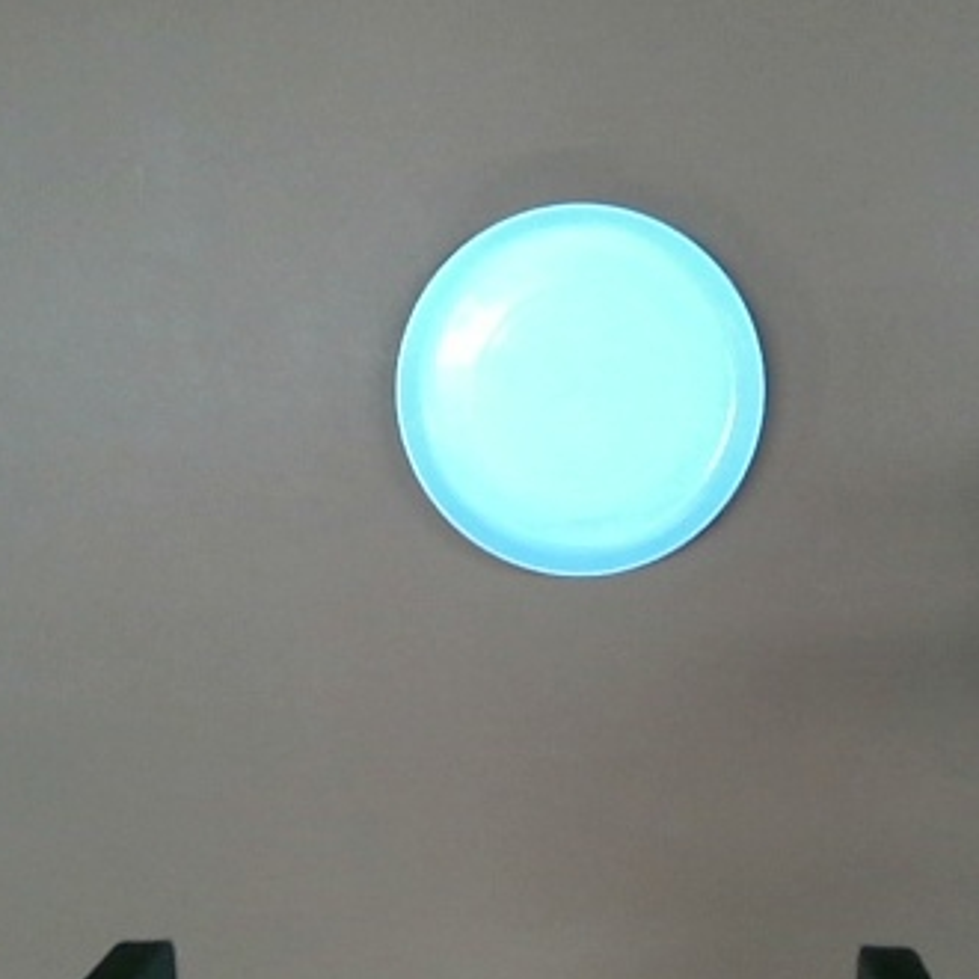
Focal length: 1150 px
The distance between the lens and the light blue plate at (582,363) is 58.8 centimeters.
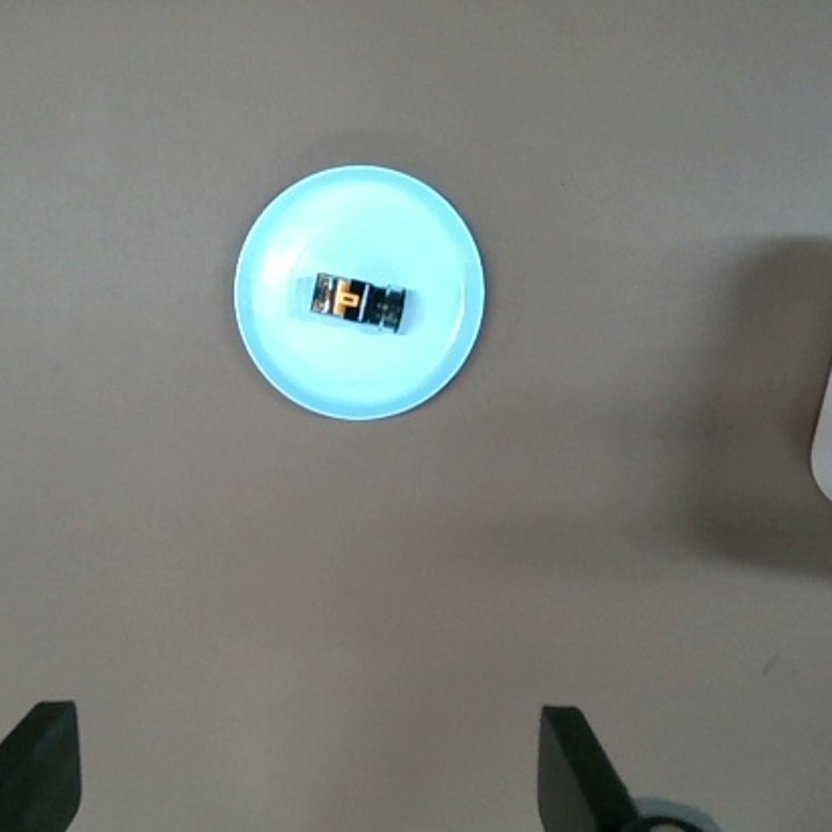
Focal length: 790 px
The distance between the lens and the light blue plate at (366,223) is 58.3 centimeters.
